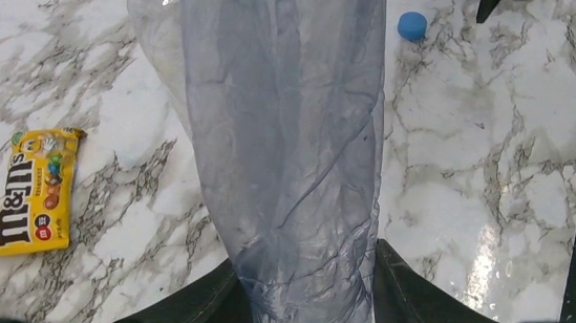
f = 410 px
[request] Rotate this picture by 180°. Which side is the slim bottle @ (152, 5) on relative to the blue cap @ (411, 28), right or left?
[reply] right
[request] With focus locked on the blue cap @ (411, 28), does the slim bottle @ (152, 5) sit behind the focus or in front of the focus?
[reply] in front of the focus
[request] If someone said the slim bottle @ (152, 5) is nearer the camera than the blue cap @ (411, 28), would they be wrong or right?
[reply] right
